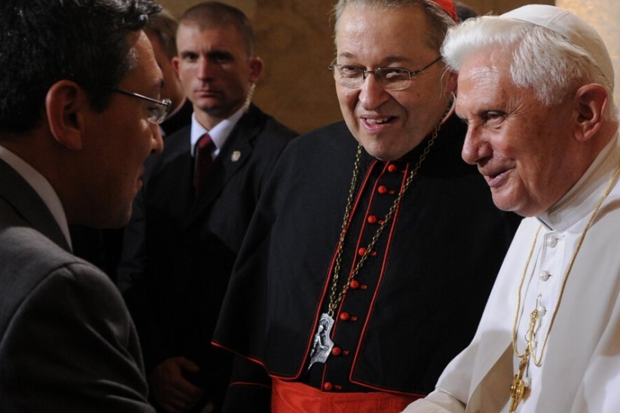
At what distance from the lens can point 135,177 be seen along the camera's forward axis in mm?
1936

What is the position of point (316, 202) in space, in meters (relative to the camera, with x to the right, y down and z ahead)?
(0.02, -0.01, 3.17)

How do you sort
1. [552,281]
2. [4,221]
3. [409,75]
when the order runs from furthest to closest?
[409,75]
[552,281]
[4,221]

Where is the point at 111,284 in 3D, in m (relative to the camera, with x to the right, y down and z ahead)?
(-0.31, 0.12, 1.58)

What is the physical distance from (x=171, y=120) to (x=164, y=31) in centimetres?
43

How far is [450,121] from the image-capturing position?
3065 mm

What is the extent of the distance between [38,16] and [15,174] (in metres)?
0.27

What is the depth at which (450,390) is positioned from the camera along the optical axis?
2.58 m

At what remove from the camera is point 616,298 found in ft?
7.11

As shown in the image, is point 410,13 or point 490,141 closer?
point 490,141

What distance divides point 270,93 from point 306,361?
4835 mm

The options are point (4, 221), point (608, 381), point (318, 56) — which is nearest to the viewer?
point (4, 221)

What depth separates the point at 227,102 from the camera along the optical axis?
434cm

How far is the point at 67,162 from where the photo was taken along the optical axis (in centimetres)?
175

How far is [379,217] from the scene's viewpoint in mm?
3048

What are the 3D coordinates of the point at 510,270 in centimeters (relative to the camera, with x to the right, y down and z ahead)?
(50, 16, 262)

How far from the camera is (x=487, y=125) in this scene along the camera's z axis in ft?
7.68

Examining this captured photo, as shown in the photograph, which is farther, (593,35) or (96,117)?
(593,35)

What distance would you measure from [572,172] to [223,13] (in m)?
2.47

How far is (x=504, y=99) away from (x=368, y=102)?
2.19ft

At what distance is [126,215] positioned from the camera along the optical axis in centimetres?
196

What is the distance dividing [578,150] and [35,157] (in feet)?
3.98
